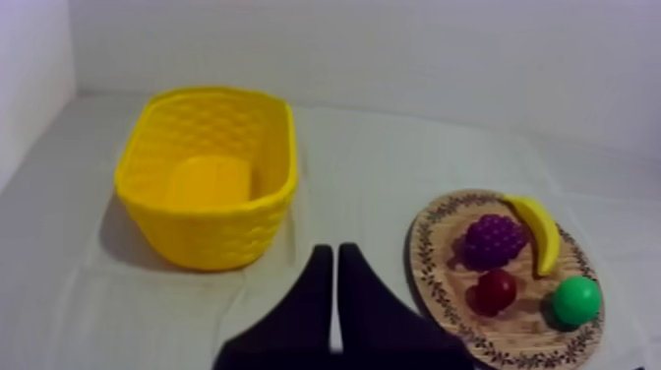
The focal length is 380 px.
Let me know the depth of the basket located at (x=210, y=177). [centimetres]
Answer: About 52.2 centimetres.
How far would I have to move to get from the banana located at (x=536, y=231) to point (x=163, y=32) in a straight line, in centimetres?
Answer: About 73.0 centimetres.
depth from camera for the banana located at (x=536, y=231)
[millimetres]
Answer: About 535 millimetres.
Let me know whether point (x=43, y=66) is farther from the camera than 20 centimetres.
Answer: Yep.
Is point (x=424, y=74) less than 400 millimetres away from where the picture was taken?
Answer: Nope.
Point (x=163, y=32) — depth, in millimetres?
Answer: About 614 millimetres.
